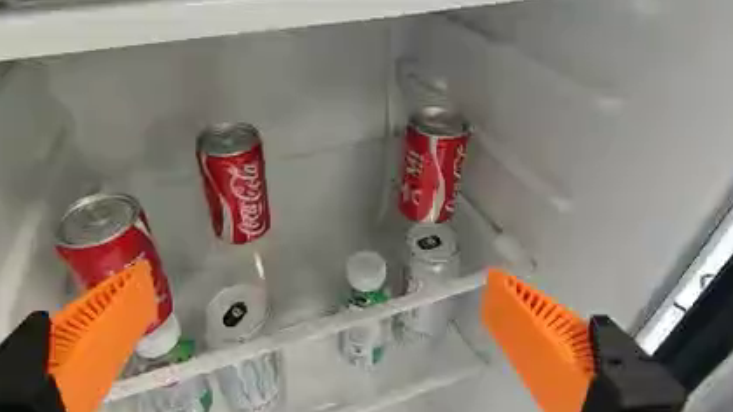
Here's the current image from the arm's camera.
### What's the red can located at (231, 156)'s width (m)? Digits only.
0.050

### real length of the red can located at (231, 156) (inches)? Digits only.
4.4

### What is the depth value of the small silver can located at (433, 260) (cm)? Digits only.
40.5

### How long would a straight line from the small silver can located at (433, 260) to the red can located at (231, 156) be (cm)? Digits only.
21.6

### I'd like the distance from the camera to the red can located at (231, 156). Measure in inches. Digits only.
13.5

